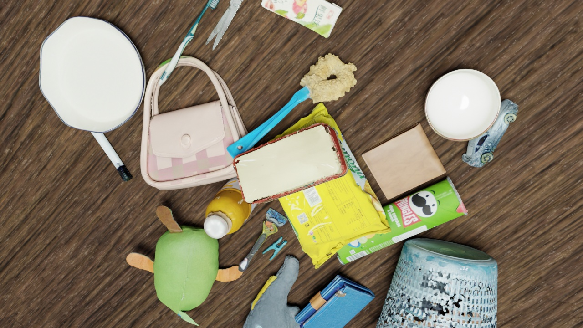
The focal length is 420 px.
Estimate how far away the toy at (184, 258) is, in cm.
82.1
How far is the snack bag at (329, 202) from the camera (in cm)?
72.0
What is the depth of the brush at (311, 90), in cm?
69.7
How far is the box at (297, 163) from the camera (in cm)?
65.8
